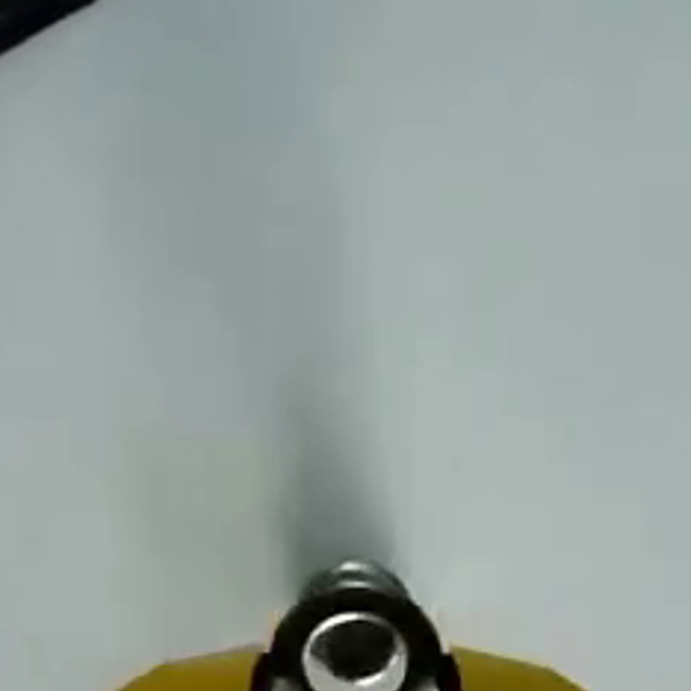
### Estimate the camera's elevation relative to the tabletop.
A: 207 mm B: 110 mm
A

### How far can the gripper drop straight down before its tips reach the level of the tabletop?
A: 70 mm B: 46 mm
A

